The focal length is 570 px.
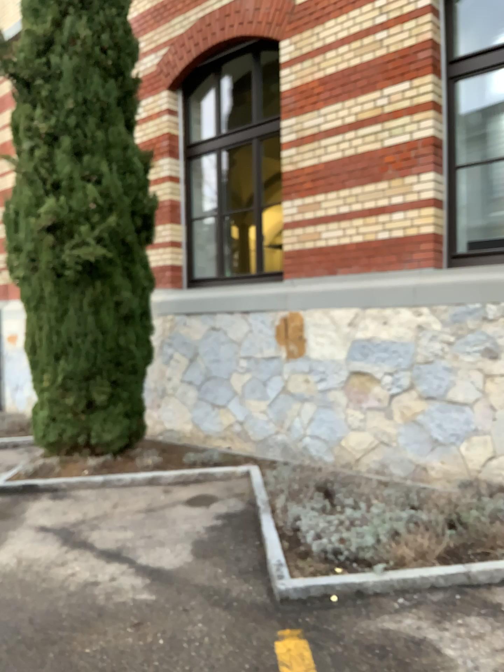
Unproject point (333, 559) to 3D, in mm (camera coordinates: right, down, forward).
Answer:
(454, 1269, 3137)

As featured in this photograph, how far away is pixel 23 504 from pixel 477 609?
11.7 feet

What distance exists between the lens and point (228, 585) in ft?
10.1

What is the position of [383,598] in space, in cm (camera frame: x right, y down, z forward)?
(66, 134, 283)

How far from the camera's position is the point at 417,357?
4605mm

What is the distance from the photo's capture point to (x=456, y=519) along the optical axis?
3355mm

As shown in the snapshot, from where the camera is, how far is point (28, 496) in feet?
16.1

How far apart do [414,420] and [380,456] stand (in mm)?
460

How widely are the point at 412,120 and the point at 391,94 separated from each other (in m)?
0.33

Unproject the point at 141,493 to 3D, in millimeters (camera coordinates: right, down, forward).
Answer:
(-924, 1395, 4820)

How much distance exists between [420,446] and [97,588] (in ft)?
8.83

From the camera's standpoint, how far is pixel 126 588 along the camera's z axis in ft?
10.2

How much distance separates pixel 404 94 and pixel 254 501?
11.6ft

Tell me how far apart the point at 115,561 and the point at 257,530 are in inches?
37.5

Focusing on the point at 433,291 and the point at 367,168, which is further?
the point at 367,168

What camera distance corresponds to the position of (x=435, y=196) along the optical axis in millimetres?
4555

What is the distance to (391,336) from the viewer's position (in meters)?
4.75

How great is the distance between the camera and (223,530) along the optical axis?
153 inches

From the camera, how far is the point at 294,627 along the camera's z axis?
2.62 m
